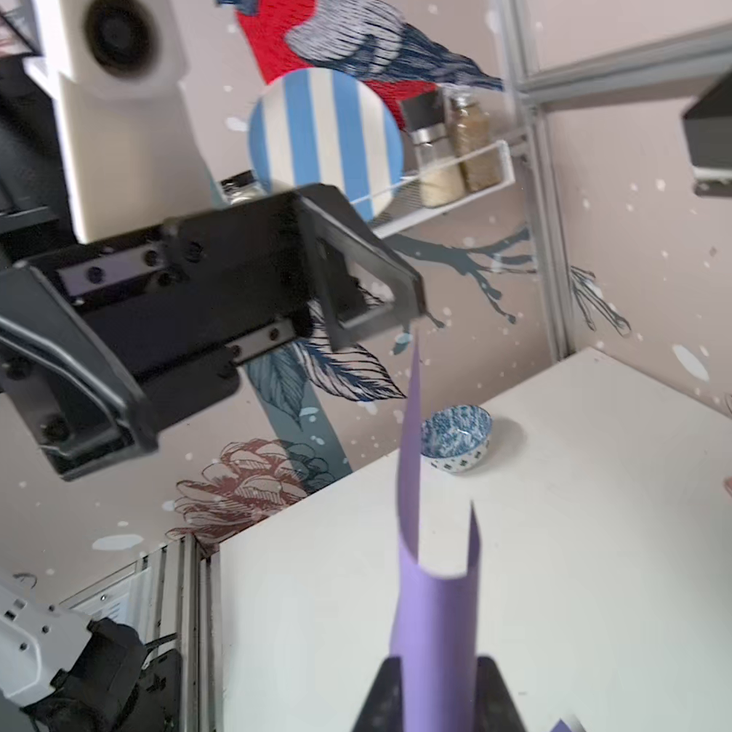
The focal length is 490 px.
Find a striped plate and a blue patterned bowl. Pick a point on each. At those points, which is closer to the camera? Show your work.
Striped plate: at (322, 137), depth ~ 65.0 cm
Blue patterned bowl: at (457, 428), depth ~ 77.1 cm
Depths: 65.0 < 77.1
Closer to the camera: striped plate
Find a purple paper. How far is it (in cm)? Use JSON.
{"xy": [438, 603], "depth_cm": 6.5}
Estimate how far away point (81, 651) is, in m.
0.44
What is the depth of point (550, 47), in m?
0.68
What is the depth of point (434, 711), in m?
0.07
